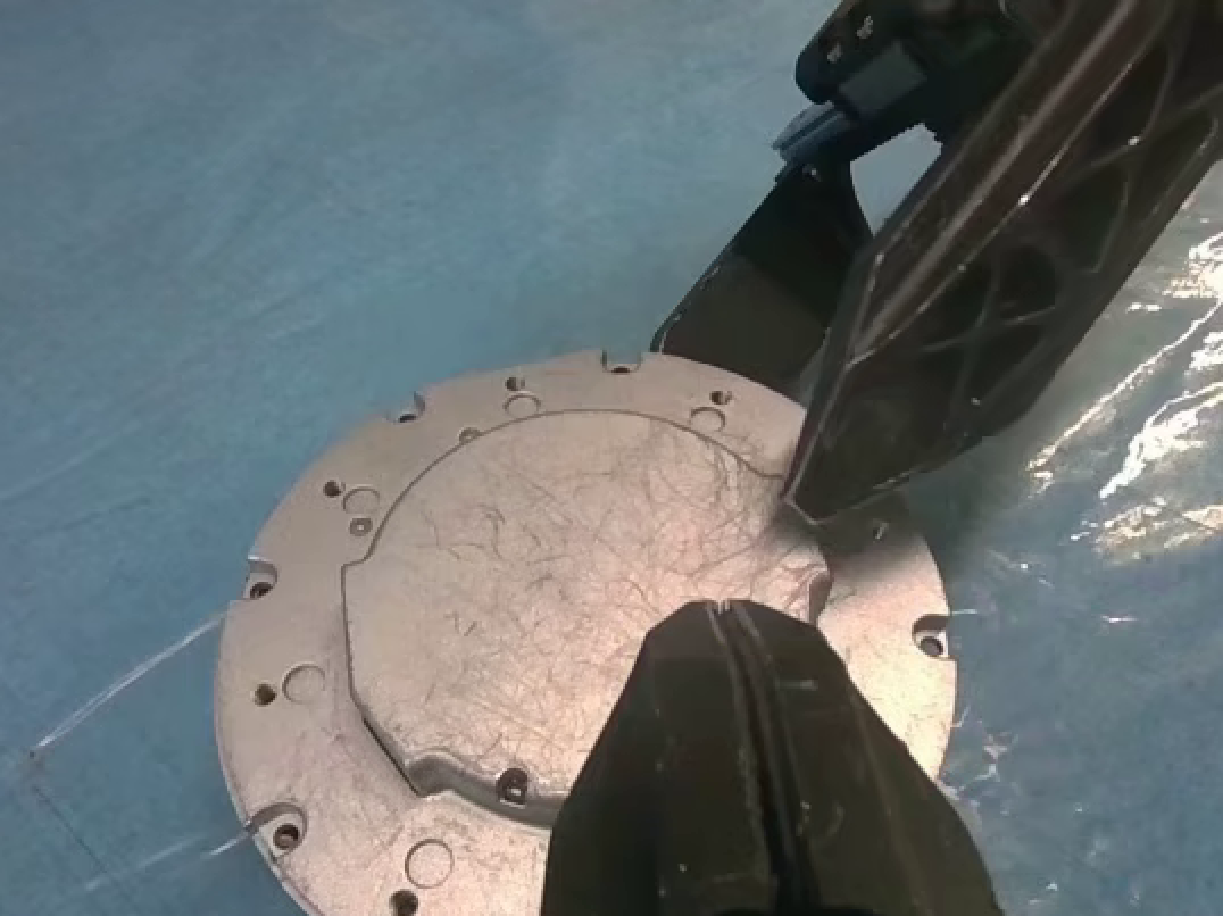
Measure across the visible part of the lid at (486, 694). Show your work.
Actual size: about 7.9 cm
Edges: (254, 833), (786, 517)
Size in the image = sqrt((786 - 254)^2 + (833 - 517)^2) = 619 px
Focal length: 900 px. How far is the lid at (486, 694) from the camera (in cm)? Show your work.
Depth = focal length * actual size / size in the image = 900 * 7.9 / 619 = 11.5 cm
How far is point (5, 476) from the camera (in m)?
0.173
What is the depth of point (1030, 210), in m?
0.101
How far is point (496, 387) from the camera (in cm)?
14.1
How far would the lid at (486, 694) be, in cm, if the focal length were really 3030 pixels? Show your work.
Depth = focal length * actual size / size in the image = 3030 * 7.9 / 619 = 38.7 cm
